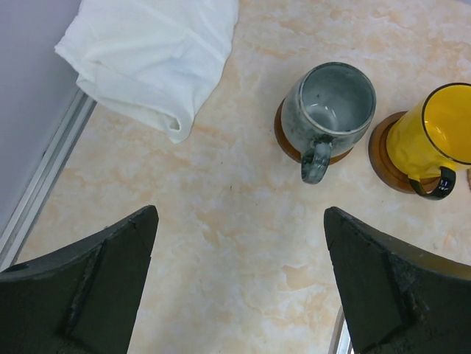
Looking at the gripper, is the grey cup at (327, 110) off to its left or its right?
Right.
How far laterally do the gripper fingers have to travel to be aligned with the yellow cup at (429, 141)?
Right 18.6 centimetres.
